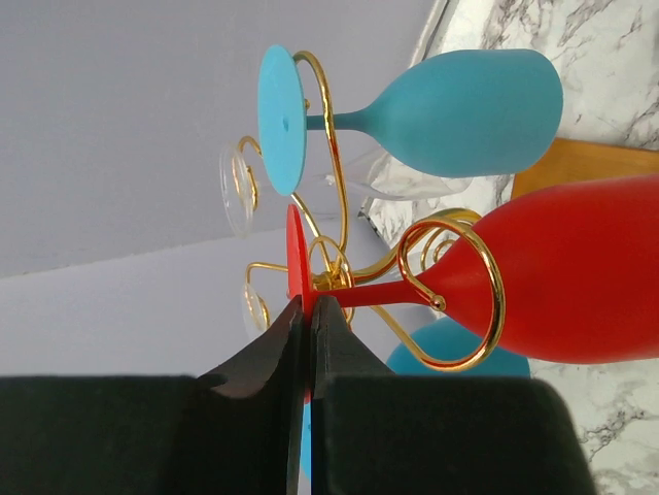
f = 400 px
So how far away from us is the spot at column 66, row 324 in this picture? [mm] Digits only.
554
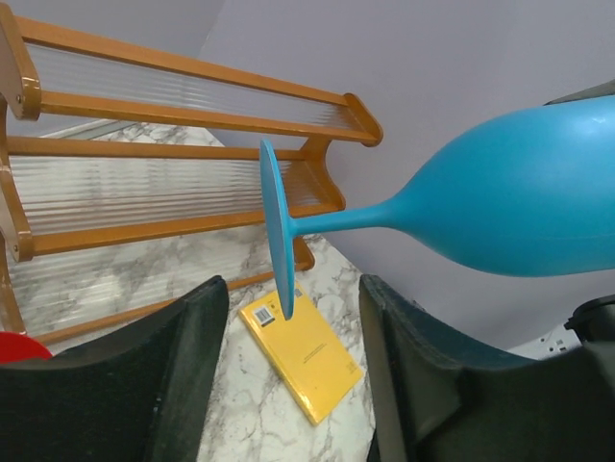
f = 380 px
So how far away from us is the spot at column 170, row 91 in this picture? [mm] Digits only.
388
